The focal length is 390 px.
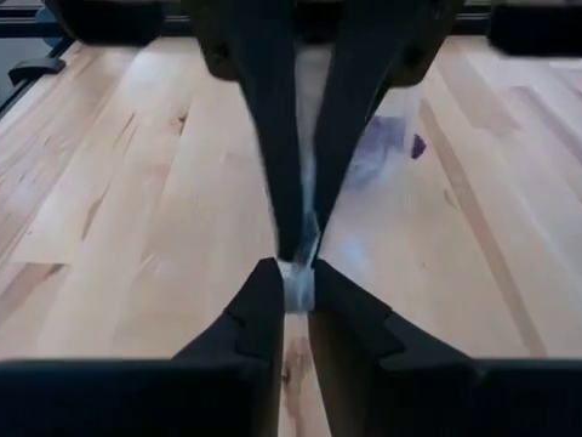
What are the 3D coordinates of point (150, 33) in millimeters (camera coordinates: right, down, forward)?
(-53, -69, 141)

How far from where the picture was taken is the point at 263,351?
60mm

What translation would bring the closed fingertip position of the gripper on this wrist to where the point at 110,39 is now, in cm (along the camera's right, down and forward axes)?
(-6.8, -8.5, 3.0)

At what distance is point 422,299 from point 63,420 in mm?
225

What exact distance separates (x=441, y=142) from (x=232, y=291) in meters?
0.229

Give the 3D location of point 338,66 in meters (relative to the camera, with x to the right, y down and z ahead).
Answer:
(0.011, -0.036, 0.094)

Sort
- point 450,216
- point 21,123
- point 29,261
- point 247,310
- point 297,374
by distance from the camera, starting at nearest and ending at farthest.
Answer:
point 247,310 → point 297,374 → point 29,261 → point 450,216 → point 21,123

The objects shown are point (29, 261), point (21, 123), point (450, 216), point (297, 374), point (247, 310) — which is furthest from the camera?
point (21, 123)

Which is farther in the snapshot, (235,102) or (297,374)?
(235,102)

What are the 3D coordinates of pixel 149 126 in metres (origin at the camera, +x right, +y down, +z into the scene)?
(-0.132, -0.085, 0.353)

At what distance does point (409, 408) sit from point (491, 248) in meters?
0.243

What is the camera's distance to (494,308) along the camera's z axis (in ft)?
0.761

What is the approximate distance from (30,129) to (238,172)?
211mm

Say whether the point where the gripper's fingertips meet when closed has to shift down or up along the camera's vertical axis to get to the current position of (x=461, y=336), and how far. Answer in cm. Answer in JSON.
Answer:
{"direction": "down", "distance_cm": 4.6}

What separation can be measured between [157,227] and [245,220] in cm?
6.2

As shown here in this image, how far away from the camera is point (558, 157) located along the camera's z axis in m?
0.338

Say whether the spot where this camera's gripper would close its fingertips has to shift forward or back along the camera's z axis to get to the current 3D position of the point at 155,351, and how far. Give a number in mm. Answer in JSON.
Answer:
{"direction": "forward", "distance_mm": 93}

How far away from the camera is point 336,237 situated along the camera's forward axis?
266 millimetres

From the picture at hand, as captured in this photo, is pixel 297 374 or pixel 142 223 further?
pixel 142 223

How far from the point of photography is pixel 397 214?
283 mm

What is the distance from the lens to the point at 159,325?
213 millimetres

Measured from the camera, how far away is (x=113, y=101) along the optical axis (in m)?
0.384

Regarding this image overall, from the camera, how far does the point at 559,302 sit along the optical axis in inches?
9.31

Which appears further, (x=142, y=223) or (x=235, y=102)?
(x=235, y=102)

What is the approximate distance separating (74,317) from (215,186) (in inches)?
5.27

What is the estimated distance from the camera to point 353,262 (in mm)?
251

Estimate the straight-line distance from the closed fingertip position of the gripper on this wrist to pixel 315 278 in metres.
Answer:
0.017
